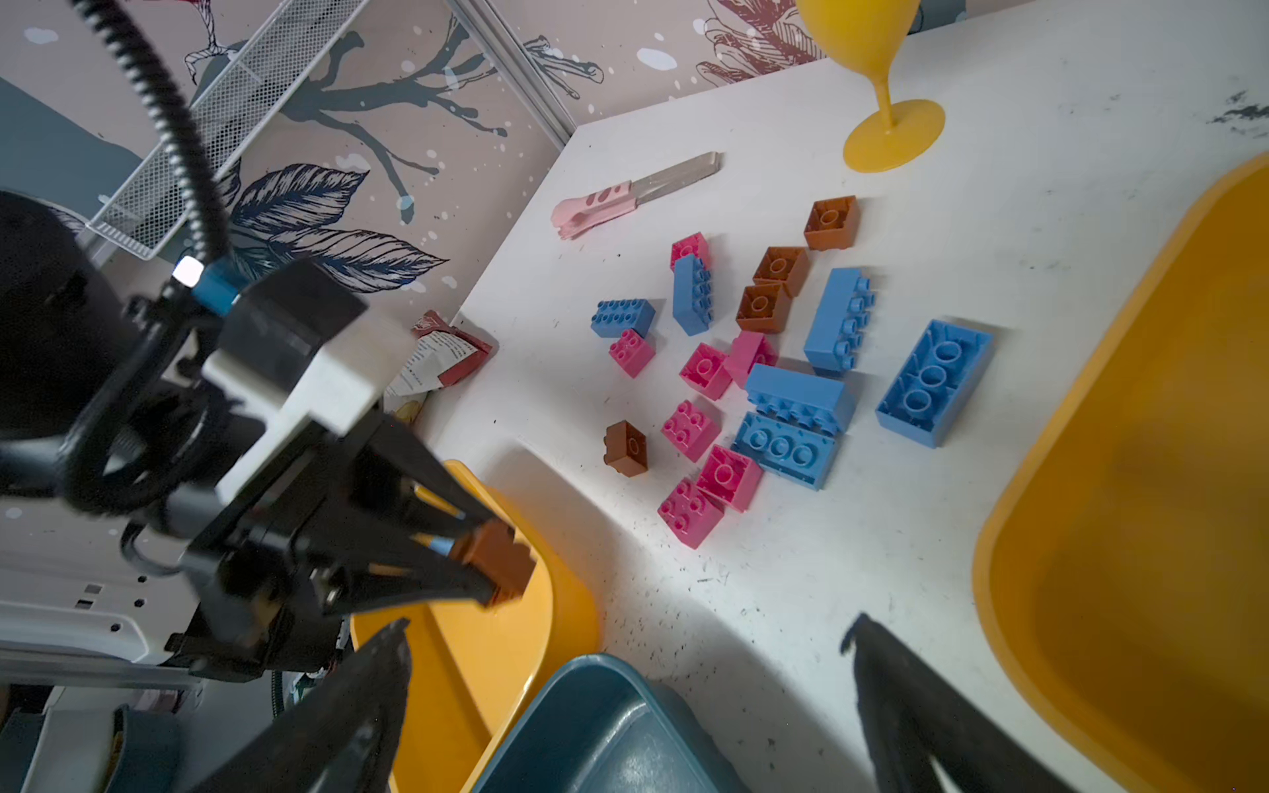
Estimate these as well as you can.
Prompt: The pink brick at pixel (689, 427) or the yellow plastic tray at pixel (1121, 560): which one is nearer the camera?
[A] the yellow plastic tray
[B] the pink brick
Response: [A]

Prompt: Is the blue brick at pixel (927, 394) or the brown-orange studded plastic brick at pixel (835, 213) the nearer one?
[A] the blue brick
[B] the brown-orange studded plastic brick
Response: [A]

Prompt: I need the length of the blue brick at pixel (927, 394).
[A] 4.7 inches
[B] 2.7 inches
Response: [B]

